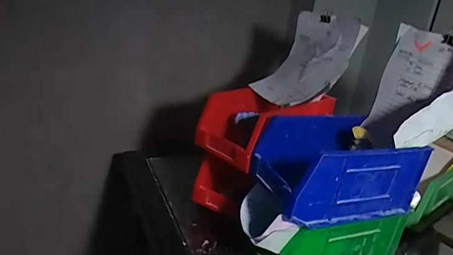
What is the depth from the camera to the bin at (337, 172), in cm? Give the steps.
Edge pixels: (249, 166), (426, 166)
True span across the view: about 20.2 cm
Span in pixels = 426 - 249 = 177 px
Focal length: about 390 px
Distance = focal length * true span / span in pixels = 390 * 20.2 / 177 = 44.5 cm
